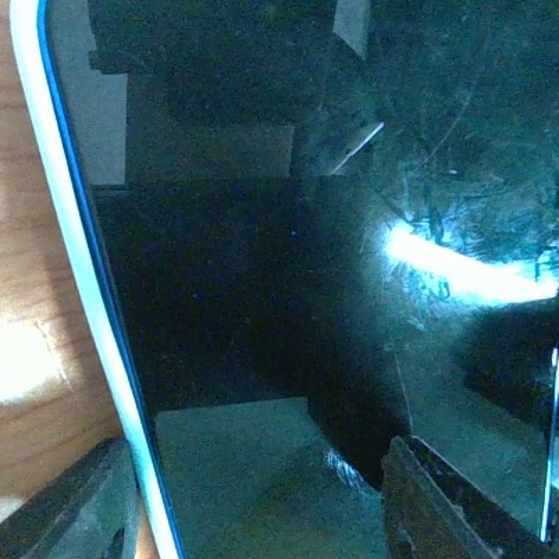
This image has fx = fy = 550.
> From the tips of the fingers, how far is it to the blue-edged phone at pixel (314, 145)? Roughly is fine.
0.06 metres.
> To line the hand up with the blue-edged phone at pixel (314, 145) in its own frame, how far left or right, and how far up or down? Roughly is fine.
Right: 0.01 metres; up: 0.05 metres.
